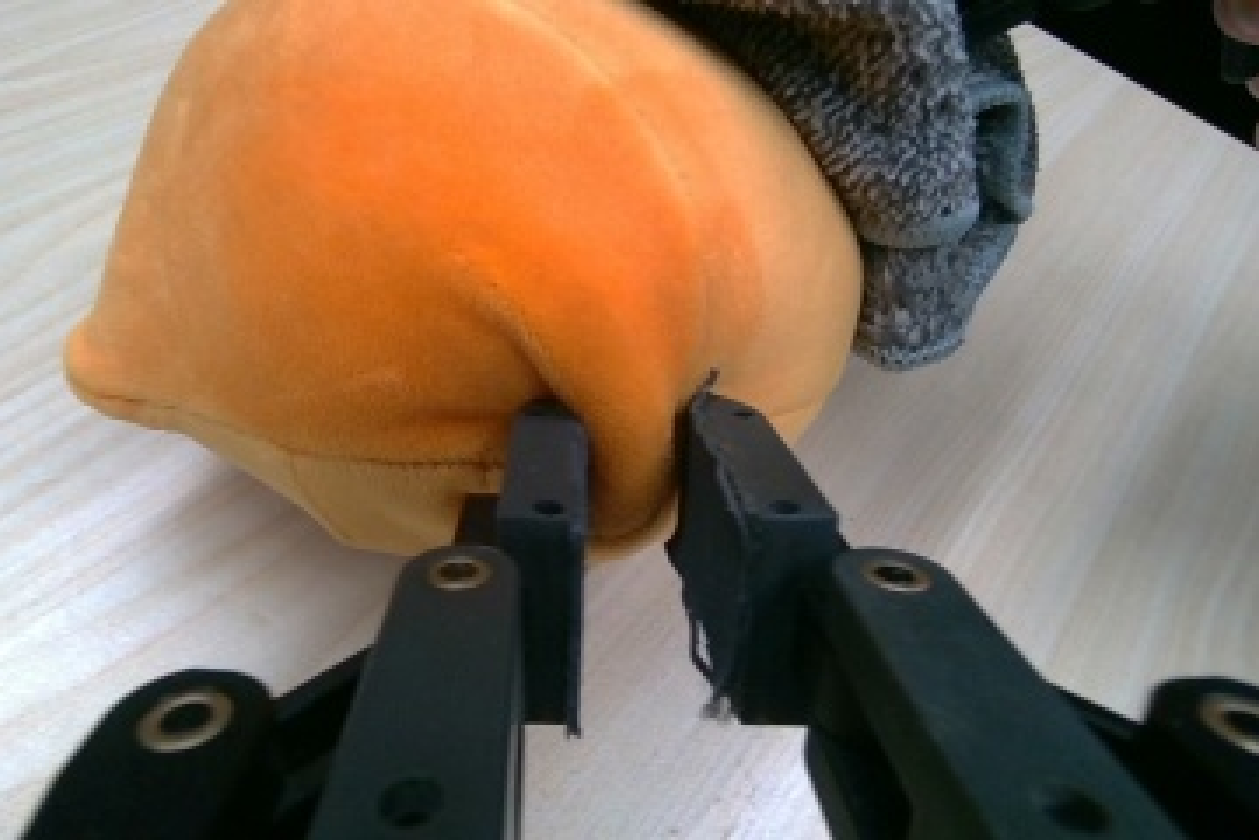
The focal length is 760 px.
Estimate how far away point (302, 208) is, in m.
0.085
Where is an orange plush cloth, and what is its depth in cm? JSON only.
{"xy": [480, 204], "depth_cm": 8.4}
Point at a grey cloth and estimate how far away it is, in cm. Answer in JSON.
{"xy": [904, 99], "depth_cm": 12.3}
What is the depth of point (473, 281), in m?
0.084
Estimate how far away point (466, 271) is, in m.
0.084
